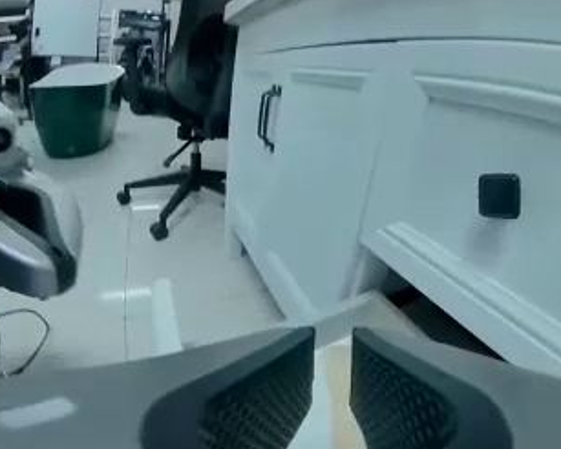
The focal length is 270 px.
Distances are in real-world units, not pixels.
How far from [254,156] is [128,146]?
80.33 inches

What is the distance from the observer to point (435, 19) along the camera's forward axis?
0.165 metres

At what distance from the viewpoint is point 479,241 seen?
17.0 cm

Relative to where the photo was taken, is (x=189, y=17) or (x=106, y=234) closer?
(x=189, y=17)

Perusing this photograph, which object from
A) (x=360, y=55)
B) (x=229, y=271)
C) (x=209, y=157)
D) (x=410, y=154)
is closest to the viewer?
(x=410, y=154)

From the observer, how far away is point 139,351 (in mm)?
635

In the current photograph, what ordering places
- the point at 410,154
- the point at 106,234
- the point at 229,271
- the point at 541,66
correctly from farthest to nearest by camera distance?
the point at 106,234 > the point at 229,271 > the point at 410,154 > the point at 541,66

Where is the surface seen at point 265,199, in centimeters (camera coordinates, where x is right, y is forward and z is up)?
(-3.2, 58.6, 5.2)

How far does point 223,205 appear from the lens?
1.344m

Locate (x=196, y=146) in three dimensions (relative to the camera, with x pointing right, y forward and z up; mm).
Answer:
(-390, 1225, 347)

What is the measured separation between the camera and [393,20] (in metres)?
0.206

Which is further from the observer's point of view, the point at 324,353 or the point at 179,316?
the point at 179,316

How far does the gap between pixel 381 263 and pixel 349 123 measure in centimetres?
17.8

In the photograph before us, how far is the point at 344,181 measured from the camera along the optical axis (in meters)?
0.322

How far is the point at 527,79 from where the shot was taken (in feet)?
0.372

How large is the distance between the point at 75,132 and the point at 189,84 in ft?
4.841

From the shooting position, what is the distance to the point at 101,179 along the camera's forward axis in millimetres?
1524

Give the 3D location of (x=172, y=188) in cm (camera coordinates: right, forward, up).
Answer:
(-57.9, 145.1, 18.2)

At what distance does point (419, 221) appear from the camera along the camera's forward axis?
0.224m

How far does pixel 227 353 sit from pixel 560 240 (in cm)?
18.6

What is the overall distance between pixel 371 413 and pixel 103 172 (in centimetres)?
196.3

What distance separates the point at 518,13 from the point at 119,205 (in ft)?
4.878

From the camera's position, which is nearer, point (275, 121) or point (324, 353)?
point (324, 353)
